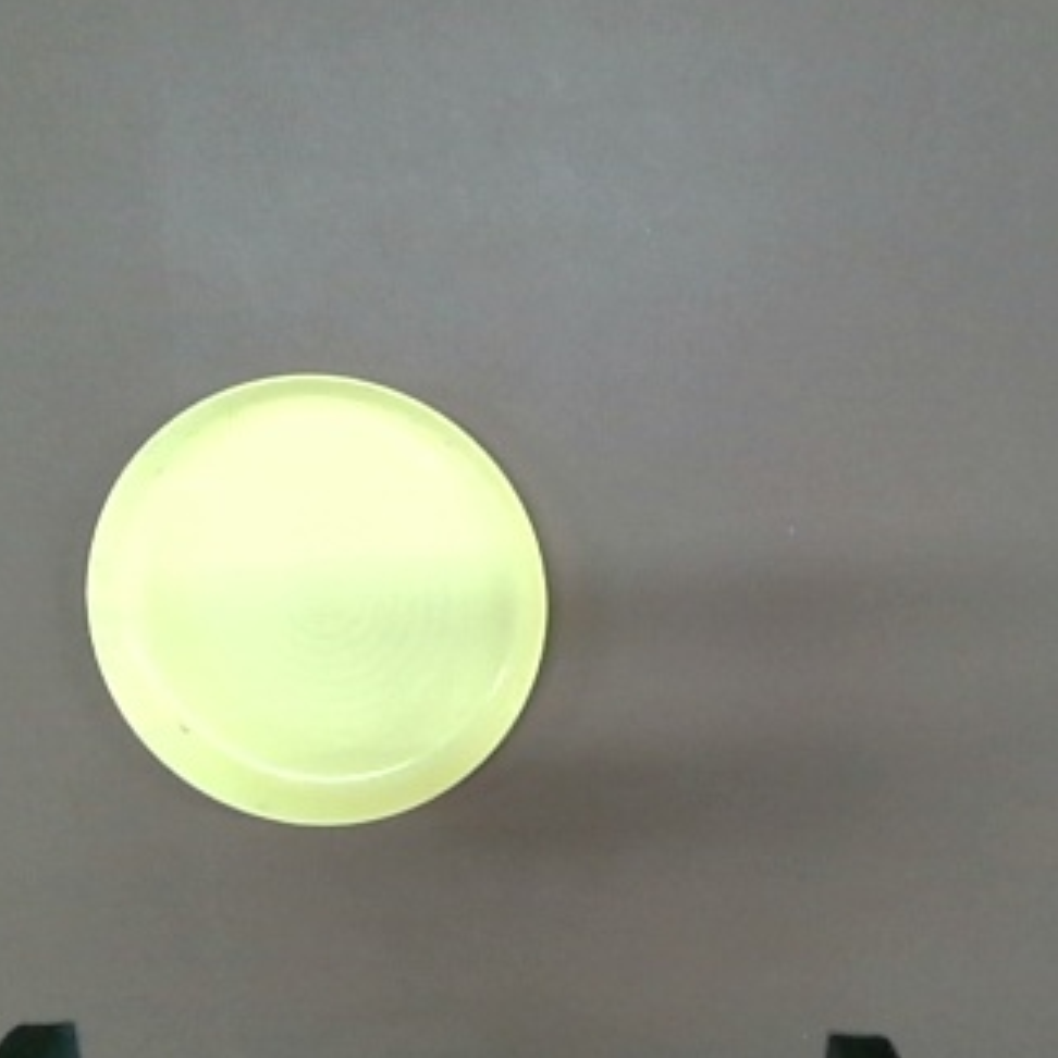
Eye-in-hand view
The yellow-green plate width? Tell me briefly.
Approximately 7.3 inches.
